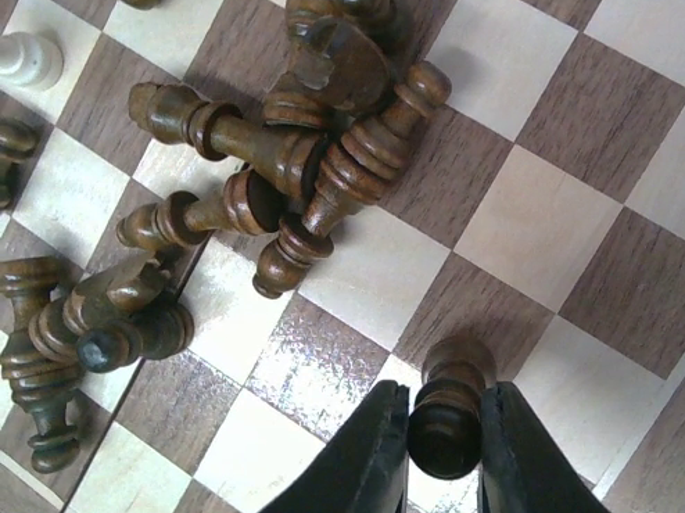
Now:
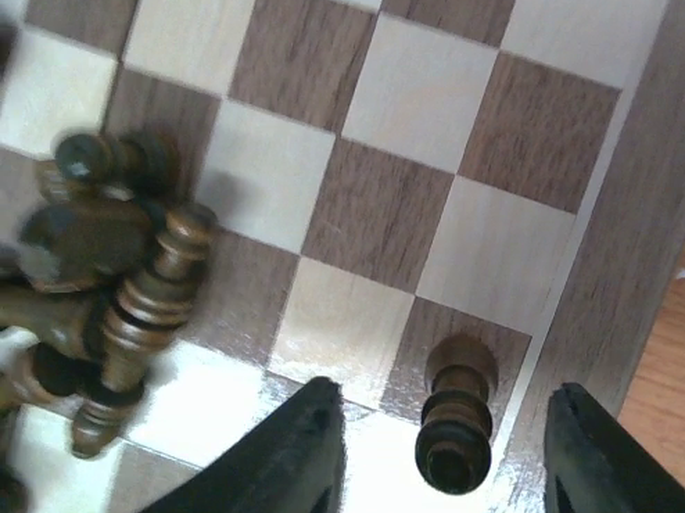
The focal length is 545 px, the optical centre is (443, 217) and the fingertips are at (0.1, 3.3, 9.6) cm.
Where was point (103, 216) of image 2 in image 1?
[370, 44]
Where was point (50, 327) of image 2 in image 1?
[273, 158]
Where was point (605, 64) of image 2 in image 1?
out of view
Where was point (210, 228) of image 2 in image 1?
[446, 89]
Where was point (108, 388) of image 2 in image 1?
[307, 230]
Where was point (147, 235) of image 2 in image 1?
[386, 83]
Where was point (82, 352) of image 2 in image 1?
[297, 187]
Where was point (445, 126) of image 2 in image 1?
out of view
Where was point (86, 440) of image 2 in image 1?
[270, 275]
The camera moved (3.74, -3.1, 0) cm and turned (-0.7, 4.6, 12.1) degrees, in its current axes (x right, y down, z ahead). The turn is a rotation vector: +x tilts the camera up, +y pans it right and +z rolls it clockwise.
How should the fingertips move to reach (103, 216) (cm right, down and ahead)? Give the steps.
Same point in image 1: (370, 44)
Lens distortion: small
Without the rotation = (370, 44) rotated by (0.7, -4.6, -12.1) degrees = (288, 58)
Parallax in x = 288 - 103 = 185 px
Pixels from centre = 288 - 443 = -155 px
Depth = (focal length × move right - pixels from centre × move ahead) / parallax = (545 × 3.74 - (-155) × 0) / 185 = (2038.3 - 0) / 185 = 2038.3 / 185 = 11.0 cm
Right of the camera = (x - centre x) × depth / focal length = (103 - 443) × 11.0 / 545 = -6.9 cm
Down from the camera = (y - centre y) × depth / focal length = (216 - 217) × 11.0 / 545 = 0.0 cm
From the fingertips = (right, down, depth) - fingertips = (-6.9, 0.0, 11.0) - (0.1, 3.3, 9.6) = (-7.0, -3.3, 1.4) cm
Between the fingers? no
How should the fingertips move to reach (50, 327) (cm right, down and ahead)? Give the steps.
Same point in image 1: (273, 158)
Lens distortion: small
Without the rotation = (273, 158) rotated by (0.7, -4.6, -12.1) degrees = (214, 192)
Parallax in x = 214 - 50 = 164 px
Pixels from centre = 214 - 443 = -229 px
Depth = (focal length × move right - pixels from centre × move ahead) / parallax = (545 × 3.74 - (-229) × 0) / 164 = (2038.3 - 0) / 164 = 2038.3 / 164 = 12.4 cm
Right of the camera ≈ -9.1 cm
Down from the camera ≈ 2.5 cm
From the fingertips = (right, down, depth) - fingertips = (-9.1, 2.5, 12.4) - (0.1, 3.3, 9.6) = (-9.2, -0.8, 2.8) cm
Between the fingers? no
